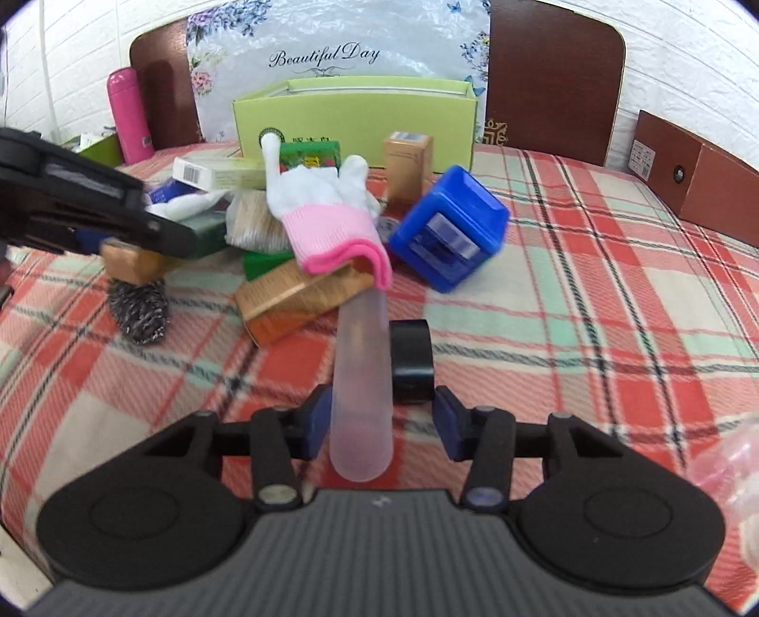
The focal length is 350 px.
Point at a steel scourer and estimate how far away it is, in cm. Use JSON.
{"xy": [139, 311], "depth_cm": 17.5}
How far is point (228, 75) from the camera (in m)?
0.441
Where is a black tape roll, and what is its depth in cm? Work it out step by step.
Pixel: (411, 361)
Edges: (410, 319), (414, 403)
Span in pixels = √((414 − 410)² + (403 − 319)²) = 84 px
Physical span ≈ 3.8 cm
Depth = focal length × physical span ÷ span in pixels = 350 × 3.8 ÷ 84 = 15.8 cm
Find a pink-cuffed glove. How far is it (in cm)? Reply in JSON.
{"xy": [328, 214], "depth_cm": 19.8}
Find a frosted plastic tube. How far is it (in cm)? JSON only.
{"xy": [363, 380], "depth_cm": 14.1}
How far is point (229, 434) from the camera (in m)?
0.083
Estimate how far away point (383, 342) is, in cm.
15.6
